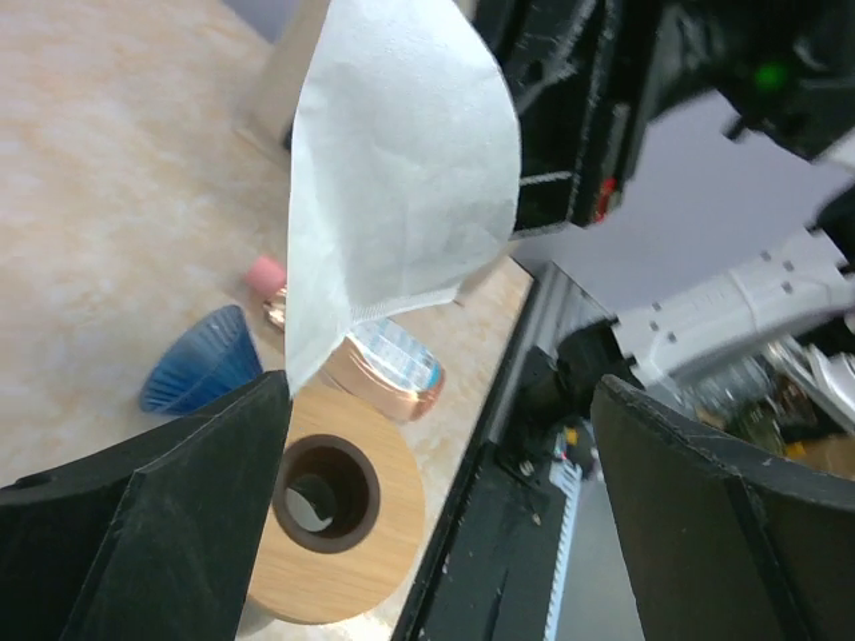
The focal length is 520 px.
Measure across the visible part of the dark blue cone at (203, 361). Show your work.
Real size: about 9.4 cm
Edges: (140, 395), (250, 337)
Size in the image = sqrt((250 - 140)^2 + (395 - 337)^2) = 124 px
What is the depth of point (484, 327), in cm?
66.1
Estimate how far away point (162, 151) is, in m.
0.512
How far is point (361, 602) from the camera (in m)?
0.249
